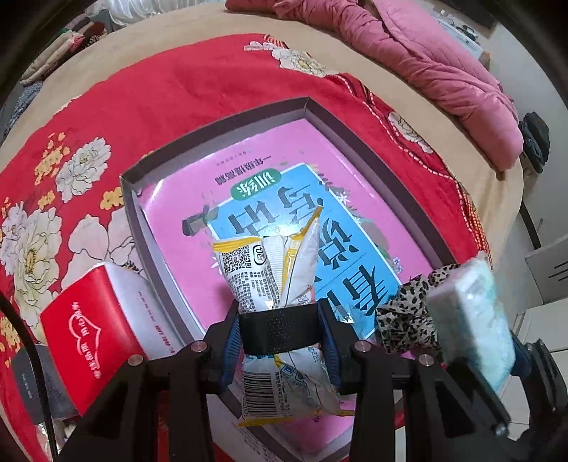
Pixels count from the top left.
The estimated depth of the spot at pixel 247,78 from the camera is 24.4 centimeters.
The actual distance between the spot at pixel 250,161 and the spot at pixel 247,78 is close to 16.8 centimeters.
Of the spot at pixel 111,280 and the spot at pixel 239,64, the shallower in depth is the spot at pixel 111,280.
Seen from the camera, of the spot at pixel 295,350 and the spot at pixel 417,248 the further one is the spot at pixel 417,248.
